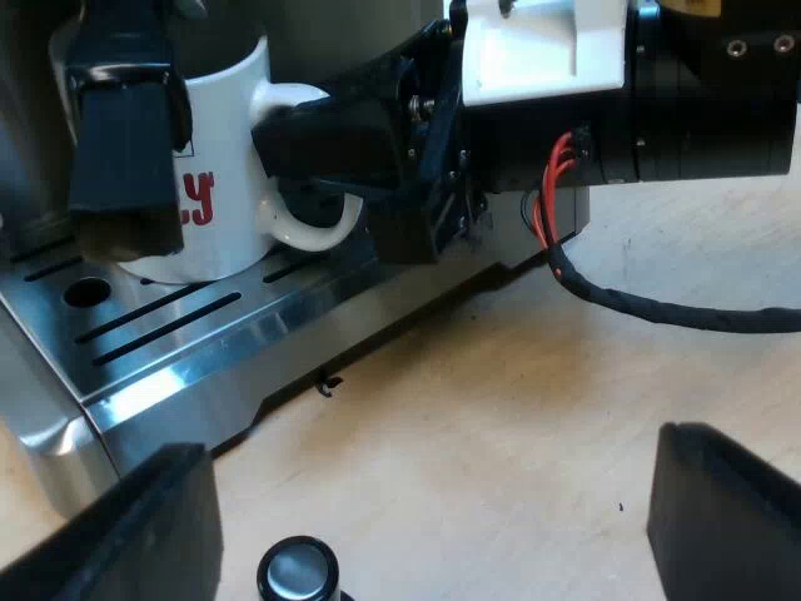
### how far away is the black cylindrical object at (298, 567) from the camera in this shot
About 0.230 m.

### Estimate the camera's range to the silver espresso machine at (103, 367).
Roughly 0.295 m.

